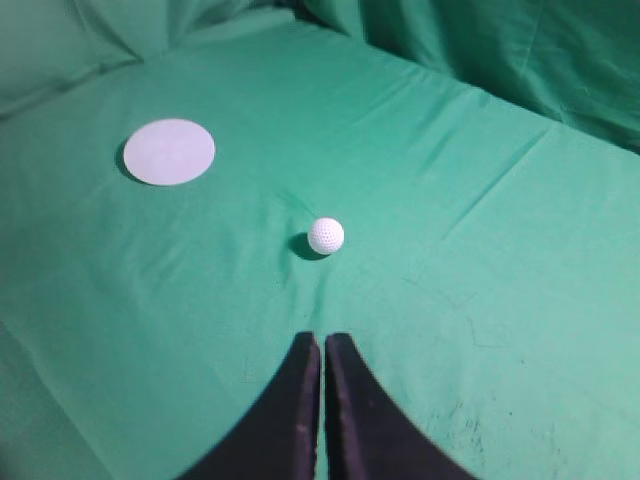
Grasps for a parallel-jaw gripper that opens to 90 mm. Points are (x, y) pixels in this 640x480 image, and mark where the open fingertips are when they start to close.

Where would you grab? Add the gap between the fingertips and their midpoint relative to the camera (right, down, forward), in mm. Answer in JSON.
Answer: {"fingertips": [[299, 247], [353, 244]], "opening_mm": 59, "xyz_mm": [5, 26, 541]}

